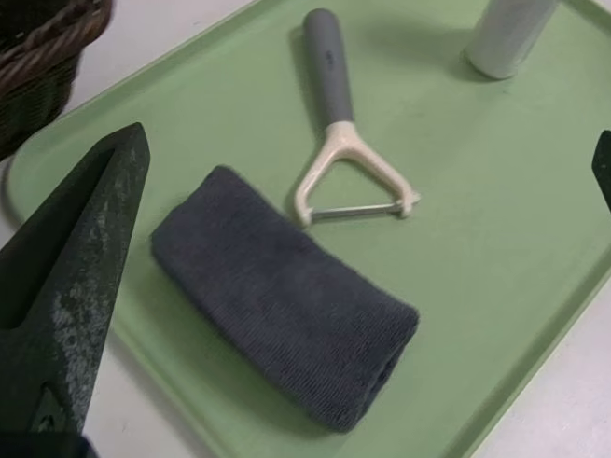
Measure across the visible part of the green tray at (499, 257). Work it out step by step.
Real span ≈ 27.5 cm
Opposite edges: (245, 8), (540, 364)
Apparent span = √((540 − 245)² + (364 − 8)²) = 462 px
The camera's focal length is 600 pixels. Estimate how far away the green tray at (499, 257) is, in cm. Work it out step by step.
Depth = focal length × real span / apparent span = 600 × 27.5 / 462 = 35.7 cm
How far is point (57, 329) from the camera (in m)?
0.078
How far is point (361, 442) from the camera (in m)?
0.276
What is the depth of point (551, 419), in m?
0.293
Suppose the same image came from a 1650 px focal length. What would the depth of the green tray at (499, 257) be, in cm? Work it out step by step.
Depth = focal length × real span / apparent span = 1650 × 27.5 / 462 = 98.2 cm
